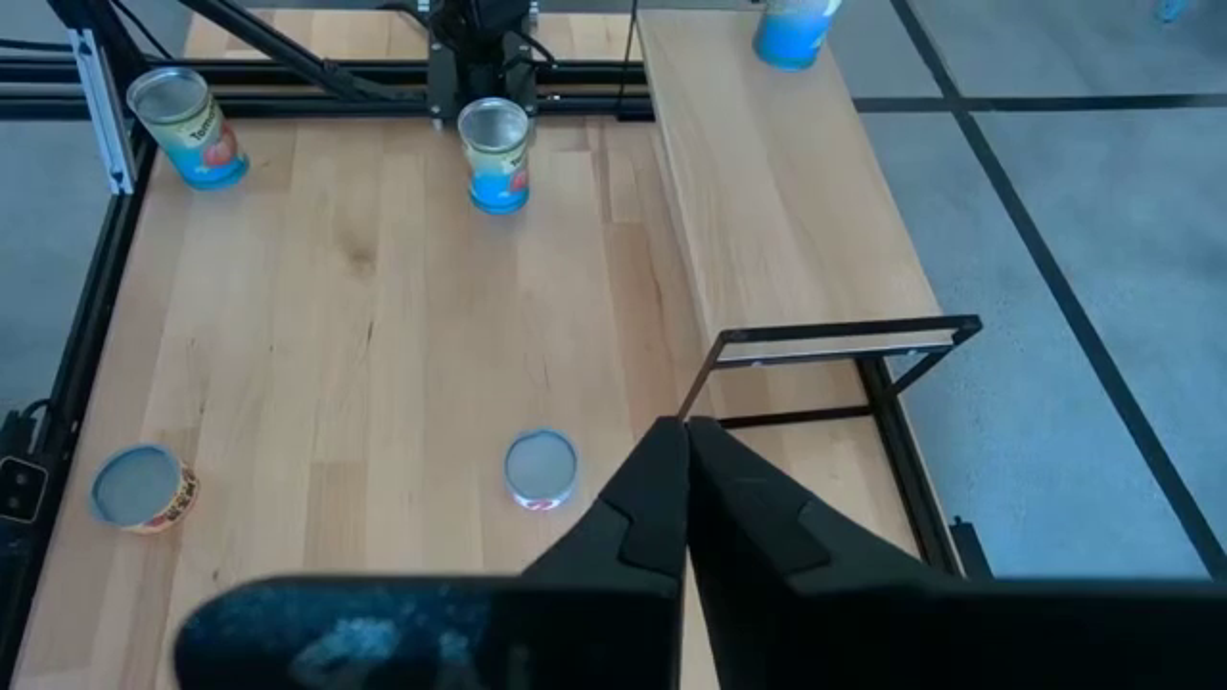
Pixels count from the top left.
Operator: how far away is the blue-labelled can at pixel column 173, row 104 from the camera in this shot
Measure in cm. Roughly is fine.
Robot: around 58cm
Operator: Would the blue-labelled can at pixel column 173, row 104 make it through a 15cm-wide passage? Write 1 for yes and 0 for no.
Robot: 1
